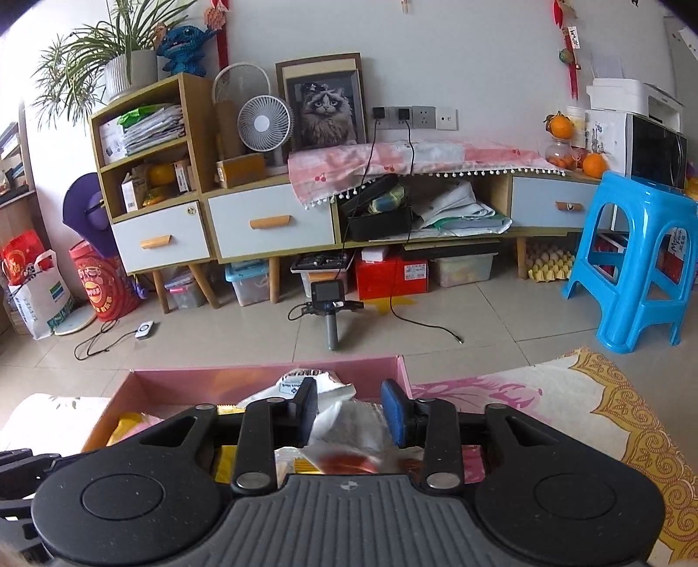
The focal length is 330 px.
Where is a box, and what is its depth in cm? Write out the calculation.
Location: (396, 276)
Edges: (356, 280), (427, 272)
Apparent size = √((427 - 356)² + (280 - 272)²) = 71 px
Real size ≈ 22.8 cm
Distance from the camera = focal length × real size / apparent size = 330 × 22.8 / 71 = 106.0 cm
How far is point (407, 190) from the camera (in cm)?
86.1
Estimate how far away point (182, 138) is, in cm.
75.8
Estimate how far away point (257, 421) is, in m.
0.079
